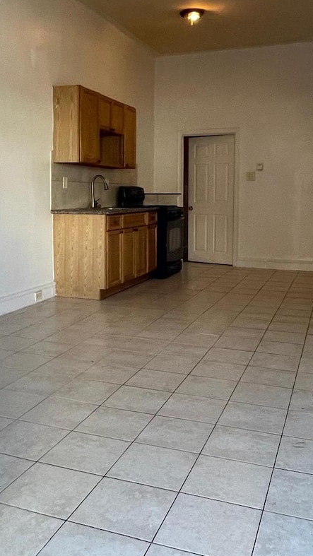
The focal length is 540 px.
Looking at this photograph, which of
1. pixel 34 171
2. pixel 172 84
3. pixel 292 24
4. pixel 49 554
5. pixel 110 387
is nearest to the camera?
pixel 49 554

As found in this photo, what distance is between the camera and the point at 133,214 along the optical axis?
233 inches

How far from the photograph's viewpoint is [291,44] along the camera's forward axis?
23.7 ft

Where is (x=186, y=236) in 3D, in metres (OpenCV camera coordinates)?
(0.46, -0.65, 8.32)

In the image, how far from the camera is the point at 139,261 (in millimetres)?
6133

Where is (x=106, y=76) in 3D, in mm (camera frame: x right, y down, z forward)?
(-611, -2459, 6362)

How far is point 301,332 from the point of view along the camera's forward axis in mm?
4245

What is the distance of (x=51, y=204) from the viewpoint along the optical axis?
532cm

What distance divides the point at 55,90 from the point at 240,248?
3.79 meters

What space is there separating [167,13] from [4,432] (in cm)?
523

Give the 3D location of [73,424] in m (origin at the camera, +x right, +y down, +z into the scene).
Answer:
(-0.39, 0.68, 2.56)

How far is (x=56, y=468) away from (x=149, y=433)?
1.59 ft

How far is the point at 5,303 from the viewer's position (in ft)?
15.3

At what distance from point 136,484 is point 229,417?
2.45ft

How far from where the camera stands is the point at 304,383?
316cm

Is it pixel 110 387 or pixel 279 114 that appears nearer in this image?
pixel 110 387

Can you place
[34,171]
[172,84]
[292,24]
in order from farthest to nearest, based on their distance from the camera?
[172,84], [292,24], [34,171]

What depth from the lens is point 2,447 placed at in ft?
7.65

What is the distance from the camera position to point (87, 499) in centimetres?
197

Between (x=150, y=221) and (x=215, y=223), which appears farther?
(x=215, y=223)

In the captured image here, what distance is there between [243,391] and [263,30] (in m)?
5.31

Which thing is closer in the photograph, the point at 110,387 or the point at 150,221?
the point at 110,387

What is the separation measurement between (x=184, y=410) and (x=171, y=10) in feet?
16.0
